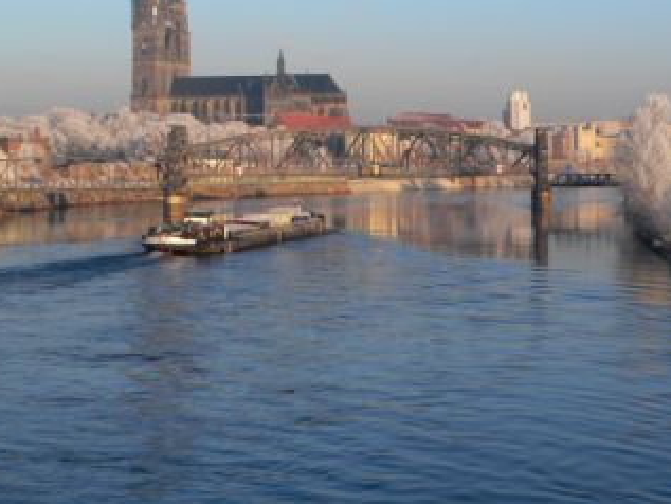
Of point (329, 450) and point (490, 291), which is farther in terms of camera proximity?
point (490, 291)

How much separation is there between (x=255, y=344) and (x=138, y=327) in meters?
5.80

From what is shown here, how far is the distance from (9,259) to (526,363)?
140 feet

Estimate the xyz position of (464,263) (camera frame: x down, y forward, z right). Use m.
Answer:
(0.65, 67.18, 7.35)

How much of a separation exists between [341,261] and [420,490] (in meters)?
48.1

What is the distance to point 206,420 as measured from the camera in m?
26.8

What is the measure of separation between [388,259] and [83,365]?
1470 inches

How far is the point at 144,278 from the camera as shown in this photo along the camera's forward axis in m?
59.2

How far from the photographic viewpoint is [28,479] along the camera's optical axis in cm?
2209

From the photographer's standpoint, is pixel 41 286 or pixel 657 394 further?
pixel 41 286

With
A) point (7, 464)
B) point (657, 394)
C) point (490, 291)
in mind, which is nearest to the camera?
point (7, 464)

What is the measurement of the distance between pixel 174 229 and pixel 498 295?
33412 millimetres

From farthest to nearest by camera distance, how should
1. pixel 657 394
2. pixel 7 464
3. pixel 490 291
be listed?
pixel 490 291, pixel 657 394, pixel 7 464

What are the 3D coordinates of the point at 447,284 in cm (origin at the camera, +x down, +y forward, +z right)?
(152, 5541, 526)

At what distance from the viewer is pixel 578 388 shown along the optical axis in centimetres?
2909

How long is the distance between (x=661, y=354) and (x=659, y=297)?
14.5m

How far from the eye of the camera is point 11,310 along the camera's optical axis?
151ft

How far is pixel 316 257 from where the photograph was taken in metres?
72.5

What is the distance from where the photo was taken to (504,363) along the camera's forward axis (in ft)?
109

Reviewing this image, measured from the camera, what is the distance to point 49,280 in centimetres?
5709

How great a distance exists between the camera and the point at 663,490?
20.3 metres

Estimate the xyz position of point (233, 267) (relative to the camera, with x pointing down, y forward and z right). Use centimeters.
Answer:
(83, 6634, -553)

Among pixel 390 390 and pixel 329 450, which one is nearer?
pixel 329 450
